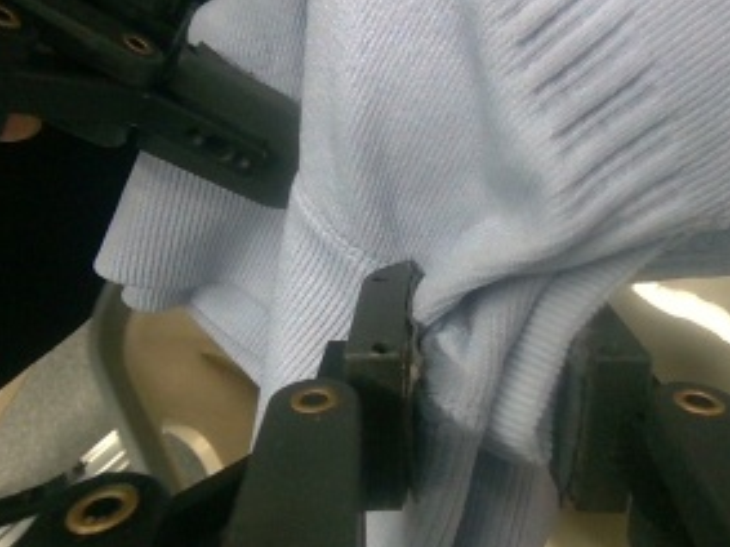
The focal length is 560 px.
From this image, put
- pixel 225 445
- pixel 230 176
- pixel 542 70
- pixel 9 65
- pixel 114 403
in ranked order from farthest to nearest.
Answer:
pixel 225 445 → pixel 114 403 → pixel 230 176 → pixel 9 65 → pixel 542 70

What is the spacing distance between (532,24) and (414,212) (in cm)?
3.2

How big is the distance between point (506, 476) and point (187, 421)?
14.6 cm

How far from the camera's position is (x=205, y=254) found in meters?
0.129

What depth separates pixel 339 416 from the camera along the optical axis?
0.067 m

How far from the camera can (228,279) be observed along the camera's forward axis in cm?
13.5

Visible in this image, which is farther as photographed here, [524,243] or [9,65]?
[9,65]

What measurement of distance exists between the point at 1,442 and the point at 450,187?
1.414m

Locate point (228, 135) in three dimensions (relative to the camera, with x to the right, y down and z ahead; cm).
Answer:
(-2.7, -2.7, 11.4)

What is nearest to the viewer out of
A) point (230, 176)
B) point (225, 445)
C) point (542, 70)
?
point (542, 70)

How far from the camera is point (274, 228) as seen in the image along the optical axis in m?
0.127

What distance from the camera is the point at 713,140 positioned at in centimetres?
6.4

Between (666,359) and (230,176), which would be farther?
(666,359)

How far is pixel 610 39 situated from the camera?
0.213 feet

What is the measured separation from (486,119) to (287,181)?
48 mm

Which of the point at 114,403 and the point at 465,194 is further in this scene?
the point at 114,403

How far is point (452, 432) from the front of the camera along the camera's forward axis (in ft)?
0.260

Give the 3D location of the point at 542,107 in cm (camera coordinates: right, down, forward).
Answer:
(2.2, -2.1, 6.8)

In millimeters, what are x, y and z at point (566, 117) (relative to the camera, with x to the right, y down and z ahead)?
(25, -19, 67)

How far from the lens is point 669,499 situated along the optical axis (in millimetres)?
61

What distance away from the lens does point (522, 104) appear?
0.227 ft

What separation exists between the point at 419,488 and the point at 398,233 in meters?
0.040
